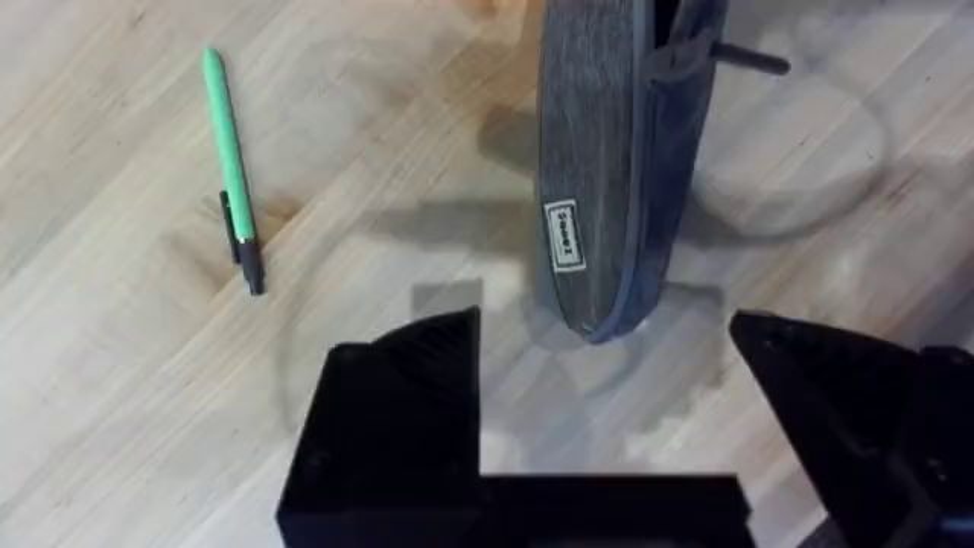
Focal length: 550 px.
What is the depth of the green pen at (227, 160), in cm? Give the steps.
Actual span: about 14.5 cm
Edges: (206, 49), (254, 294)
Apparent span = sqrt((254 - 206)^2 + (294 - 49)^2) = 250 px
Distance = focal length * actual span / apparent span = 550 * 14.5 / 250 = 31.9 cm
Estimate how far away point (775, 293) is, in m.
0.336
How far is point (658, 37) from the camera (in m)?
0.241
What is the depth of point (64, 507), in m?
0.330
